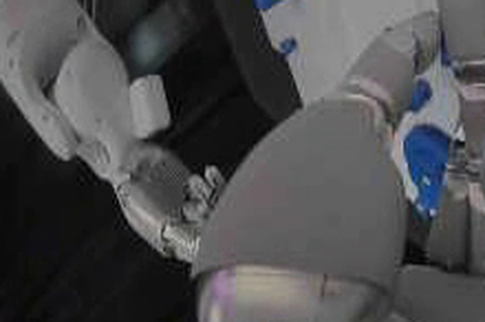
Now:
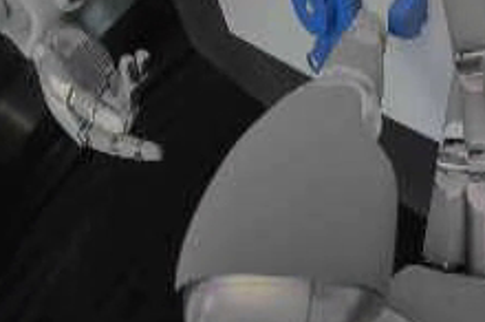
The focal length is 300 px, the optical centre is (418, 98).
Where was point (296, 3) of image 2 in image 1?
[412, 171]
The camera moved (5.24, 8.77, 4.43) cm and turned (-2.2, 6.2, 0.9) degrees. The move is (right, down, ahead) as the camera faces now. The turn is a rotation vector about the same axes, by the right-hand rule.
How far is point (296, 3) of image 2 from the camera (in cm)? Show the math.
In image 1: (412, 171)
Lens distortion: too large to triangulate
Estimated depth ~ 18.6 cm
